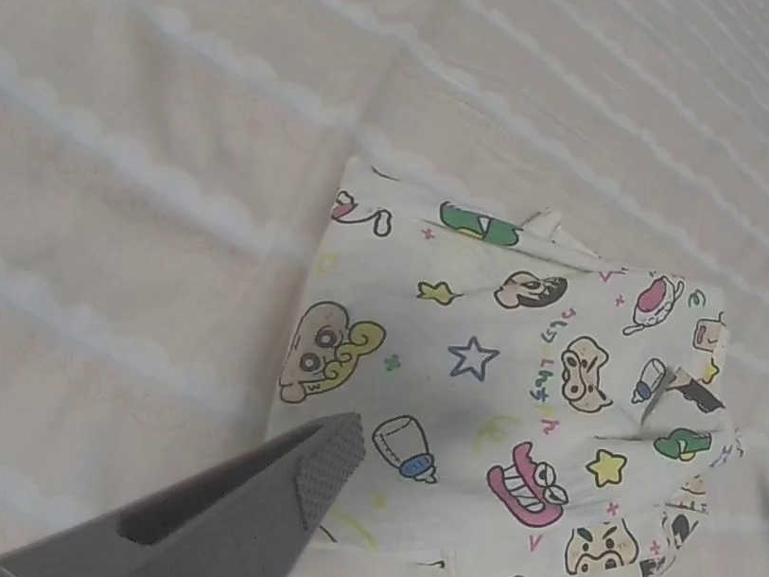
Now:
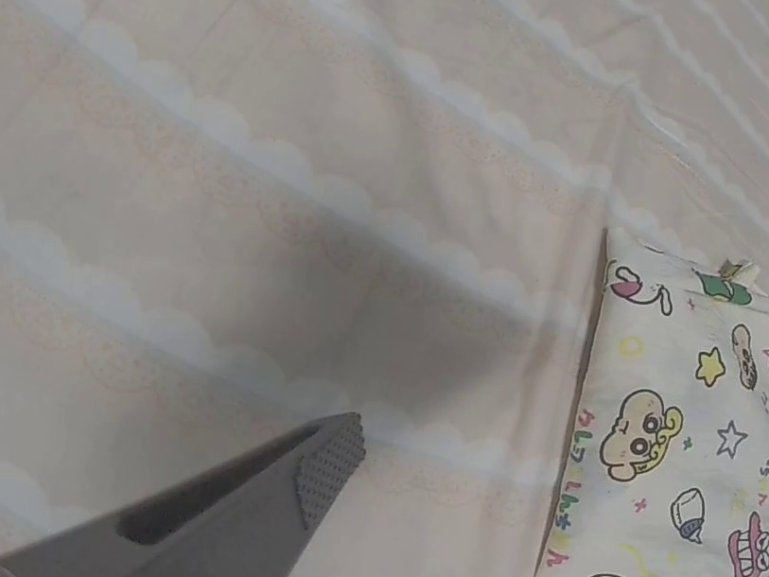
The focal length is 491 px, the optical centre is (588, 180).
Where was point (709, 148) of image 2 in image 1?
[516, 101]
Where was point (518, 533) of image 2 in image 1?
hidden
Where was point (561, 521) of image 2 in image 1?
hidden
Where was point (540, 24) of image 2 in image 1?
out of view
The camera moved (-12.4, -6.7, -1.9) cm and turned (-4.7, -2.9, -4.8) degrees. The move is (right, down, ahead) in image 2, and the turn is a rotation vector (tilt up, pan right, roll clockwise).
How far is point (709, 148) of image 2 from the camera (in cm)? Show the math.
Match in image 1: (516, 101)
Lens distortion: small
With the camera's turn undone = (516, 101) rotated by (4.7, 2.9, 4.8) degrees = (549, 55)
Disparity in x = 549 - 709 = -160 px
Pixels from centre = 549 - 588 = -39 px
Depth = (focal length * move right - pixels from centre * move ahead) / disparity = (491 * (-12.4) - (-39) * (-1.9)) / (-160) = (-6088.4 - 74.1) / (-160) = -6162.5 / (-160) = 38.5 cm
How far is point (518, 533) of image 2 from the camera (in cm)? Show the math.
Match in image 1: hidden, so can't triangulate
Estimated depth ~ 20.0 cm
